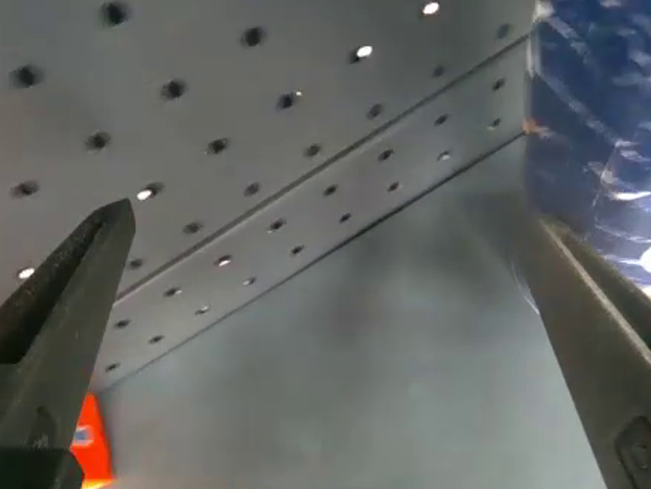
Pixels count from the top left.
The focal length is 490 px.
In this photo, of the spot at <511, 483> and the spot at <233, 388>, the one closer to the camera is the spot at <511, 483>.
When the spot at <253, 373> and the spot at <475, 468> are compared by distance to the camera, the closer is the spot at <475, 468>.
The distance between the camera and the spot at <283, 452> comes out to 8 in.
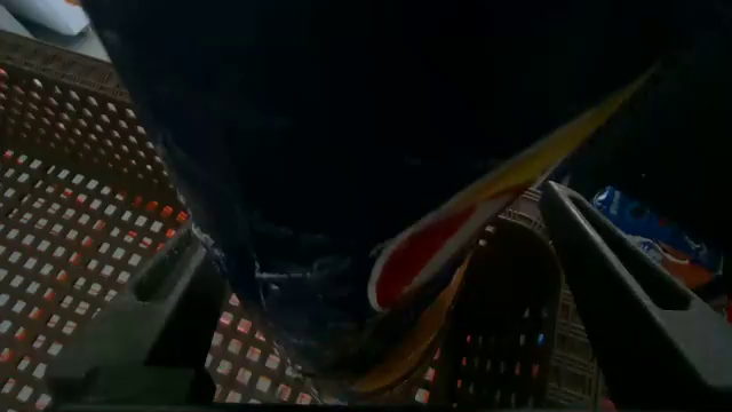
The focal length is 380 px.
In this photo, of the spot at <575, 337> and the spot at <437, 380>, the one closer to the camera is the spot at <575, 337>.
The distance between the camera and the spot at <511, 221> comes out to 7 in.
